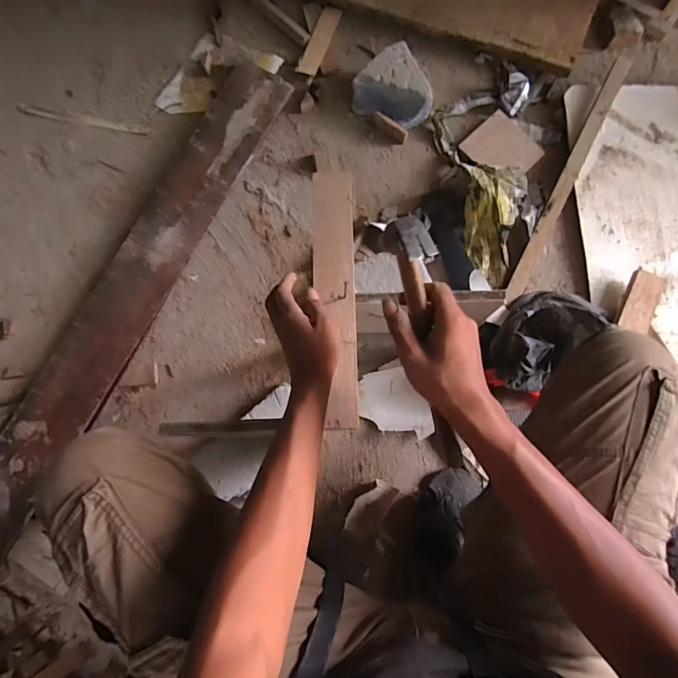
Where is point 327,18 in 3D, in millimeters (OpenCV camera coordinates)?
(-23, -651, 871)

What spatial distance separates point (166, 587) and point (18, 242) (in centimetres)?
72.7

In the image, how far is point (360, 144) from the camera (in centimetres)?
82.5

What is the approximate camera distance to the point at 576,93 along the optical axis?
0.813m

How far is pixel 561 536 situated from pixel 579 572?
31 millimetres

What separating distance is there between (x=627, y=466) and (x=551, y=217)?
1.661 ft

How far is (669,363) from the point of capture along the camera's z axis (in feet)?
1.462

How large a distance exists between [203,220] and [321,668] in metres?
0.687

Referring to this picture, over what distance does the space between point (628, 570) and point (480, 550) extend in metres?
0.168

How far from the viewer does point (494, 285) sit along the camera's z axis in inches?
30.08

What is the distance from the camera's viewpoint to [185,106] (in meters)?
0.845

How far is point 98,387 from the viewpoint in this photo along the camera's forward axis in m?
0.674

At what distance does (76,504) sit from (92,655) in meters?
0.408

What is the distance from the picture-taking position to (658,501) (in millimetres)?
399

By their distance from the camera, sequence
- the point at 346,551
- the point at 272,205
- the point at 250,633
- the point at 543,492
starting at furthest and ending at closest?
1. the point at 272,205
2. the point at 346,551
3. the point at 543,492
4. the point at 250,633

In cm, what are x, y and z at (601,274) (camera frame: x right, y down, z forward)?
(47.3, -11.5, 74.6)

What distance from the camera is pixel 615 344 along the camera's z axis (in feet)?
1.488

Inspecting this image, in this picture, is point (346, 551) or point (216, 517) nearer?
point (216, 517)

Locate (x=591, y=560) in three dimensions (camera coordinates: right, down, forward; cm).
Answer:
(19.9, 17.5, 31.5)

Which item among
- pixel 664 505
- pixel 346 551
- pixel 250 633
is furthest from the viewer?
pixel 346 551

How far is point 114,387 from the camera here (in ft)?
2.301

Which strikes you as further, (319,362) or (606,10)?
(606,10)

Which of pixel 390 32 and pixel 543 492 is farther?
pixel 390 32
